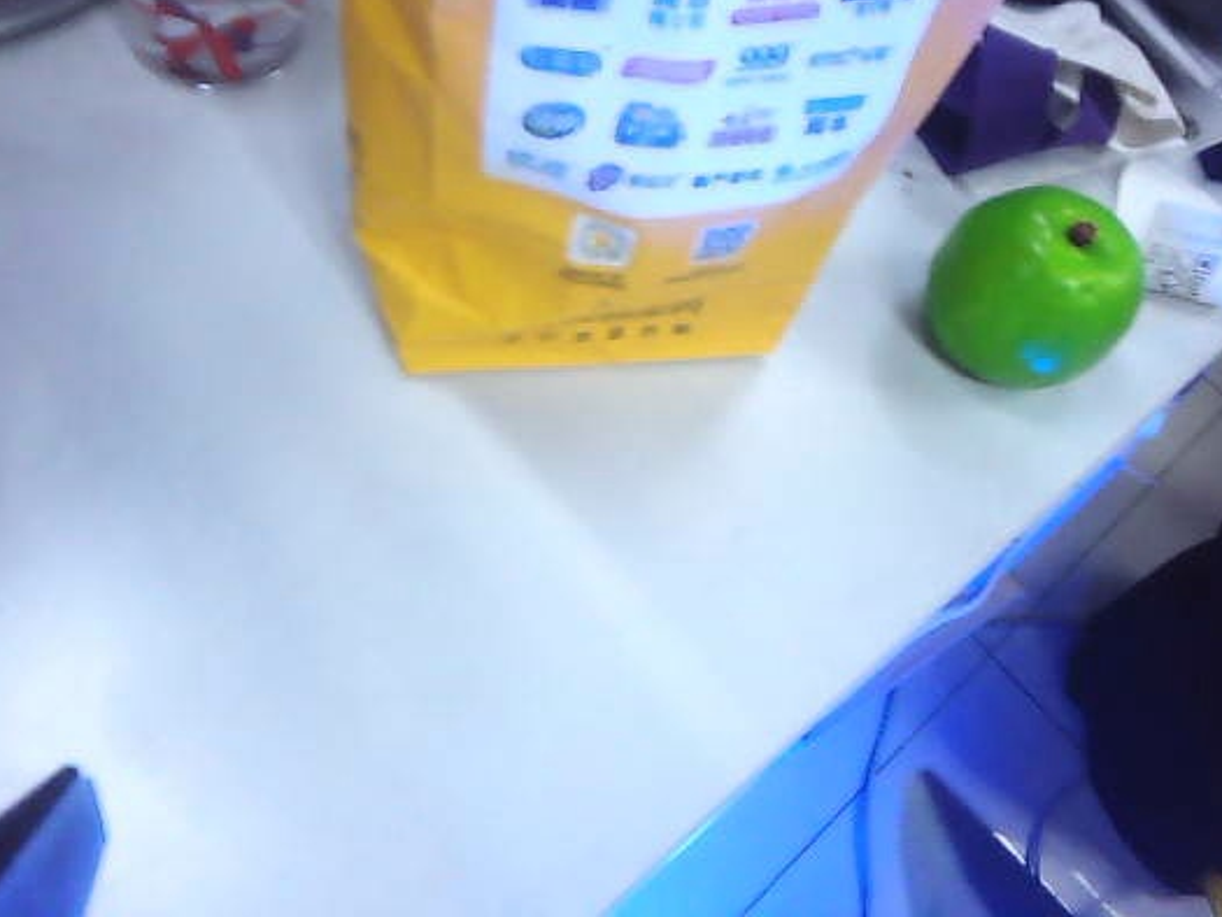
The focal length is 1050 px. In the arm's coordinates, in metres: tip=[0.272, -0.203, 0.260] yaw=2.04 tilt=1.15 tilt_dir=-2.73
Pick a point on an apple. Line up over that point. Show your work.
Apple: at (1034, 275)
Going straight down, the gripper lands: below the image
Offset right in the image ≈ 0.197 m
Offset up in the image ≈ 0.243 m
Image right, in the arm's axes = (cos(yaw), sin(yaw)) = (cos(2.04), sin(2.04)) = (-0.452, 0.892)
Image up, in the arm's axes = (-sin(yaw), cos(yaw)) = (-0.892, -0.452)
Move = offset right × image right + offset up × image up = 0.197 × (-0.452, 0.892) + 0.243 × (-0.892, -0.452) = (-0.306, 0.066) m
Target = tip + move = (0.272, -0.203) + (-0.306, 0.066) = (-0.034, -0.137) m
Distance to move = √((-0.306)² + 0.066²) = 0.313 m
Lined up already (within 0.02 m)? 0.313 ≥ 0.02, so no
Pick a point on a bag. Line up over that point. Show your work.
Bag: at (652, 31)
Going straight down, the gripper lands: below the image
Offset right in the image ≈ 0.026 m
Offset up in the image ≈ 0.189 m
Image right, in the arm's axes = (cos(yaw), sin(yaw)) = (cos(2.04), sin(2.04)) = (-0.452, 0.892)
Image up, in the arm's axes = (-sin(yaw), cos(yaw)) = (-0.892, -0.452)
Move = offset right × image right + offset up × image up = 0.026 × (-0.452, 0.892) + 0.189 × (-0.892, -0.452) = (-0.180, -0.062) m
Target = tip + move = (0.272, -0.203) + (-0.180, -0.062) = (0.092, -0.265) m
Distance to move = √((-0.180)² + (-0.062)²) = 0.190 m
Lined up already (within 0.02 m)? 0.190 ≥ 0.02, so no
